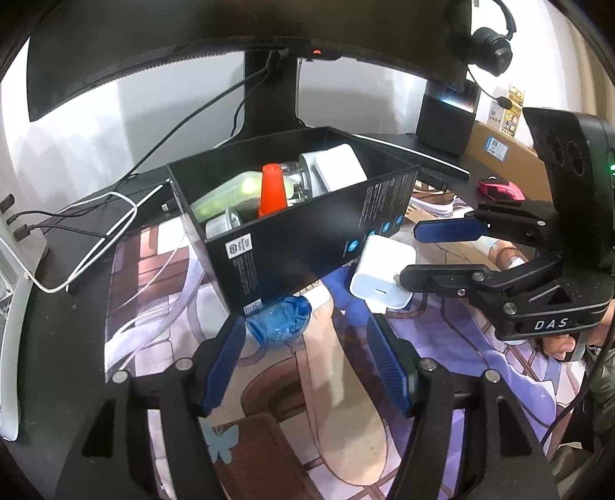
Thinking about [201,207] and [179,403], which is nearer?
[179,403]

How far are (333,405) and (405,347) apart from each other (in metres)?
0.062

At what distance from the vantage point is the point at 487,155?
1.463 ft

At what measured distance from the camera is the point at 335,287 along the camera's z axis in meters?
0.172

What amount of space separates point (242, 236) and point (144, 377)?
74mm

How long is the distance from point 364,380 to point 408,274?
0.069 meters

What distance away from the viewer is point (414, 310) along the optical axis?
0.158 meters

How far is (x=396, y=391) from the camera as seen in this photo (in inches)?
2.61

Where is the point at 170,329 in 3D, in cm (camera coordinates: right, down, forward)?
(-9.3, 5.1, 13.7)

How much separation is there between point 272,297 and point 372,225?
0.304 feet

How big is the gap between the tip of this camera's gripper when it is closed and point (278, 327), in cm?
1.7

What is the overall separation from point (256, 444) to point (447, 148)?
23.84 inches

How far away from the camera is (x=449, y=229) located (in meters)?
0.156

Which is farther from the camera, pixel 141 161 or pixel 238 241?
pixel 141 161

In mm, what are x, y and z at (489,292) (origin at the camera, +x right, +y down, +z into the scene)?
(94, 19, 92)

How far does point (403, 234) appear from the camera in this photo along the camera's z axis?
221 mm

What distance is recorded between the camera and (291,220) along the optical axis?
11.7 cm

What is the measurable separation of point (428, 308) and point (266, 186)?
142 mm

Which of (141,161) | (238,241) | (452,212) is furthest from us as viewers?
(141,161)

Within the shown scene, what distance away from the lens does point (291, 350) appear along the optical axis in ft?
0.445

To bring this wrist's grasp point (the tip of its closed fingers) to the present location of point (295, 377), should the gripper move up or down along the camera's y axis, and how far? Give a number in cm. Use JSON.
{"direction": "down", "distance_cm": 3.6}

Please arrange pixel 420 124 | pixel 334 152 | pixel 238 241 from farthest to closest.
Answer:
pixel 420 124 → pixel 334 152 → pixel 238 241

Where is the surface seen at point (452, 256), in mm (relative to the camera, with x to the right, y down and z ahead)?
(147, 1, 202)

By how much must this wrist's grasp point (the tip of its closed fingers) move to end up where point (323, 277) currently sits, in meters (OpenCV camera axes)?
(0.014, -0.018, 0.047)

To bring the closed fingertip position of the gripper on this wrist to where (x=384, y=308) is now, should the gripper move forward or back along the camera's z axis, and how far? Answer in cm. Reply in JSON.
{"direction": "forward", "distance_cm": 2.9}

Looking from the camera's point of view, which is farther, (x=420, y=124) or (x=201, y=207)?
(x=420, y=124)

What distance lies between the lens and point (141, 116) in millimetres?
354
